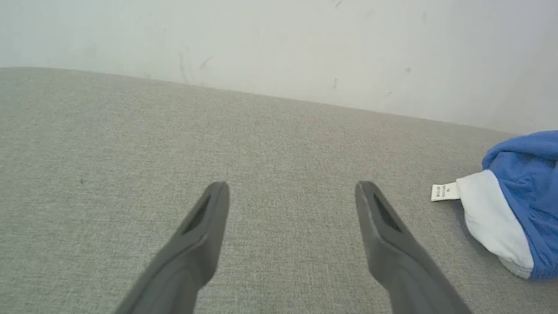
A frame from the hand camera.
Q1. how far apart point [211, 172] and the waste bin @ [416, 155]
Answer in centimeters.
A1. no waste bin in view

Q2. For point [315, 236] and point [266, 290], whose distance to the camera is larger?
A2. point [315, 236]

Q3. Is distance camera to point [119, 45] smaller than 68cm? Yes or no?
A3. yes

Q4. Find the tag. Give the pixel, then the depth in centimeters.
A4. [445, 191], 27.4cm

